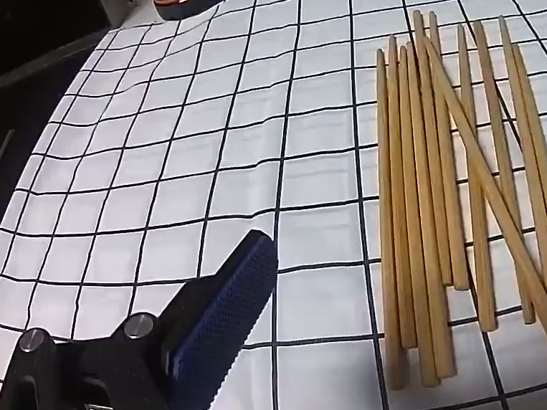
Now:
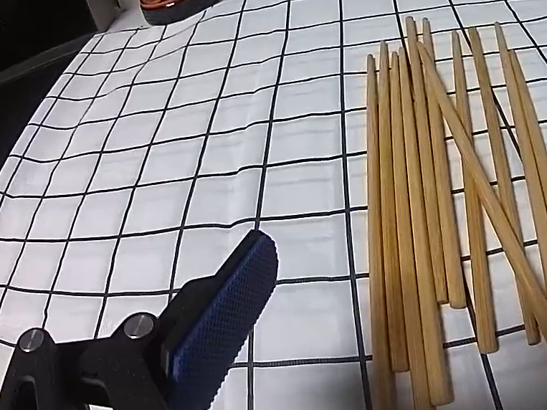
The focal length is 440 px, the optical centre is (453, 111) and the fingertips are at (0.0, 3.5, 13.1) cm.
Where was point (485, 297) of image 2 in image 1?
[486, 280]
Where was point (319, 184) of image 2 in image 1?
[334, 175]
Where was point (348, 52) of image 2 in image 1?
[358, 46]
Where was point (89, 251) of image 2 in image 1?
[117, 244]
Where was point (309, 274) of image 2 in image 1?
[325, 259]
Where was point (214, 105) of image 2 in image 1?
[231, 100]
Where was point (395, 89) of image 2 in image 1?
[403, 82]
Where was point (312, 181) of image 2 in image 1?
[327, 173]
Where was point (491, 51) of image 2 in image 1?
[495, 45]
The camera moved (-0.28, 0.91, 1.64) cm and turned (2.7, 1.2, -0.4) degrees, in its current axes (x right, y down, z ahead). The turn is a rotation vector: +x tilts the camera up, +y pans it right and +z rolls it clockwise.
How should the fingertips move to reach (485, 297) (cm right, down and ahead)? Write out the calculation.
Same point in image 1: (486, 280)
Lens distortion: too large to triangulate
Depth ≈ 17.2 cm
Right of the camera ≈ 1.3 cm
Down from the camera ≈ 7.8 cm
From the fingertips = (right, down, depth) − fingertips = (1.3, 7.8, 17.2) − (0.0, 3.5, 13.1) = (1.3, 4.3, 4.1) cm
Would closing now pinch that exact spot? no
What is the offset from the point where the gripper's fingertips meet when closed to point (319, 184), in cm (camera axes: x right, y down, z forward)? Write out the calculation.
Same point in image 1: (334, 175)
Lens distortion: small
Corrected for the turn = (334, 175) rotated by (-2.7, -1.2, 0.4) degrees = (323, 196)
Shift in y = 196 − 184 = 12 px
Pixels from centre = 196 − 111 = 85 px
Depth = (focal length × move down − pixels from centre × move ahead) / shift = (440 × 0.91 − 85 × 1.64) / 12 = (400.4 − 139.4) / 12 = 261 / 12 = 21.8 cm
Right of the camera ≈ -7.0 cm
Down from the camera ≈ 3.8 cm
From the fingertips = (right, down, depth) − fingertips = (-7.0, 3.8, 21.8) − (0.0, 3.5, 13.1) = (-7.0, 0.3, 8.7) cm
Would closing now pinch that exact spot? no
